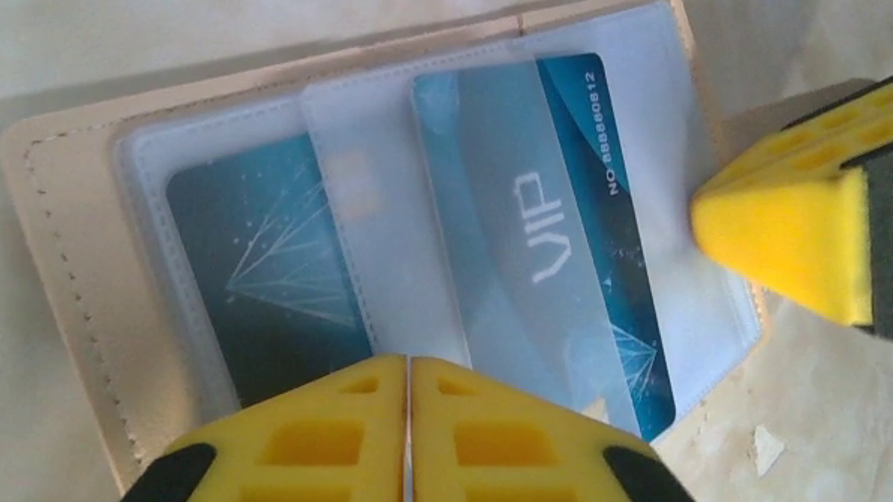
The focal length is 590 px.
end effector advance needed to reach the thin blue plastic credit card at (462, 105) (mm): 37
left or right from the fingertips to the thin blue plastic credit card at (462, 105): right
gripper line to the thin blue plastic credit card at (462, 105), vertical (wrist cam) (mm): 34 up
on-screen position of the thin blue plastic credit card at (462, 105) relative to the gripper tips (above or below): above
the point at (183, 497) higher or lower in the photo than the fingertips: lower
